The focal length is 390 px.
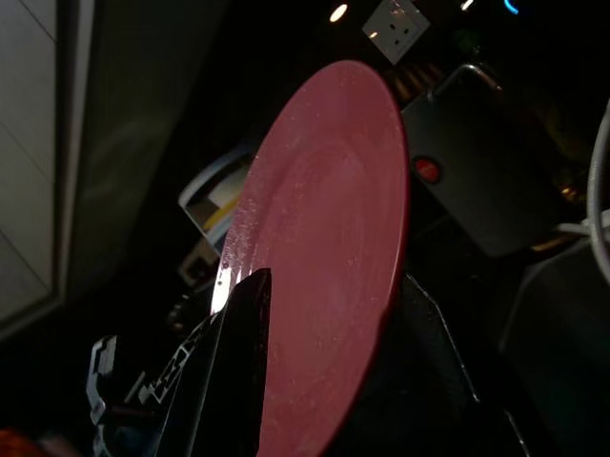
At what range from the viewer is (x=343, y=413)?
0.096 meters

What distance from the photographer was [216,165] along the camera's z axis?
0.716 meters

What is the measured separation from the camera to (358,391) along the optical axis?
0.310 ft

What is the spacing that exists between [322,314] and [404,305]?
0.289 ft

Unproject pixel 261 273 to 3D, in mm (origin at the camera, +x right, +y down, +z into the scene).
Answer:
(-12, 15, 107)

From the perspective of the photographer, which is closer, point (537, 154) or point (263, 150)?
point (263, 150)

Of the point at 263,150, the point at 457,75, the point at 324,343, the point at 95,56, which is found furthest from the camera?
the point at 95,56

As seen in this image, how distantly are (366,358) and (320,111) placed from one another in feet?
0.461

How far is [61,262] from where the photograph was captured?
111.0cm

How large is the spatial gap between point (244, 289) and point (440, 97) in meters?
0.451

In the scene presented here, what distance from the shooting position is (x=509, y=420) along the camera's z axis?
0.061m

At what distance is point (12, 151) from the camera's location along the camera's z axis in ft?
2.663

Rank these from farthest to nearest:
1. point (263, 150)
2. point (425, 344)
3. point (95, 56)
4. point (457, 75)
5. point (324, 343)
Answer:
1. point (95, 56)
2. point (457, 75)
3. point (263, 150)
4. point (324, 343)
5. point (425, 344)

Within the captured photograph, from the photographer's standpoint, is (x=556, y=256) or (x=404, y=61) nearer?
(x=556, y=256)

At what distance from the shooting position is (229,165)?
72.7cm

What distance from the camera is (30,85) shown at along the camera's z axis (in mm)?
640

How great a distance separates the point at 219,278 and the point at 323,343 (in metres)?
0.150

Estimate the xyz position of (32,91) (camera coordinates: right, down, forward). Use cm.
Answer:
(-46.5, -21.5, 65.0)

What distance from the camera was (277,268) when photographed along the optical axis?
22.3cm

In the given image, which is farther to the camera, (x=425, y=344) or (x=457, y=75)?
(x=457, y=75)

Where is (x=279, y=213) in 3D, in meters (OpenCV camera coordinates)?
(-0.016, -0.003, 0.239)

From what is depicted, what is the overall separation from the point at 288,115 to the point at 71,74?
0.531 meters
